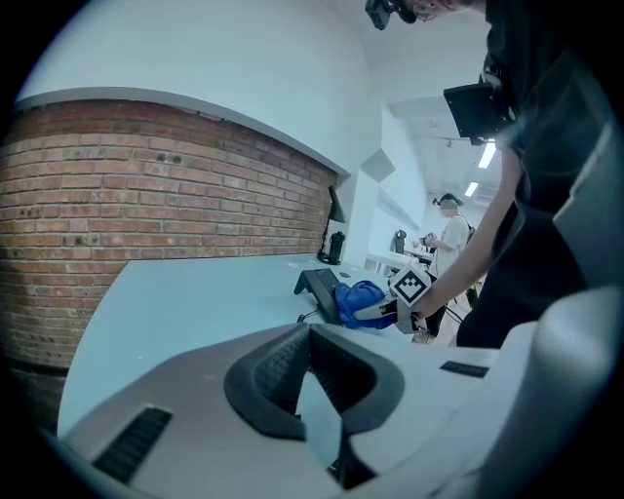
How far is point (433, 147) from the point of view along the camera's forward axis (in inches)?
88.39

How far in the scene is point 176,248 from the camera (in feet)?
1.746

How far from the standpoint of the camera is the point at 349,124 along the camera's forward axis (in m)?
0.890

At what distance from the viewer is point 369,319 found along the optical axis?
12.87 inches

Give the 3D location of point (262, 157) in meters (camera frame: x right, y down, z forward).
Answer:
(-0.269, -0.499, 0.707)

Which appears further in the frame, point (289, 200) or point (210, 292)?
point (289, 200)

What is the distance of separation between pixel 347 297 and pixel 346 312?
0.127 feet

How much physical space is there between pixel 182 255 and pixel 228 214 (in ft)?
0.975

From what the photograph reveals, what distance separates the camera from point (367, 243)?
137.9 cm

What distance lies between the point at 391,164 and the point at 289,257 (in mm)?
1176

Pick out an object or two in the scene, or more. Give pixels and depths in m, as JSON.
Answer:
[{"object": "telephone", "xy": [318, 285], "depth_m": 0.435}]

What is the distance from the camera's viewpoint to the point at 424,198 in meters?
3.555

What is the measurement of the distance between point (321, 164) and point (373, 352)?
115.4 centimetres

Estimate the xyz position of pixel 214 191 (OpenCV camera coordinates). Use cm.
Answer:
(-45.8, -27.0, 59.7)

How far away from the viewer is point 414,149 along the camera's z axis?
229.9 cm

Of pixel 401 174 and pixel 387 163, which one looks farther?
pixel 401 174

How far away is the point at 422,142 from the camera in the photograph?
2244mm

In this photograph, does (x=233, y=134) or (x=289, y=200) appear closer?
(x=233, y=134)
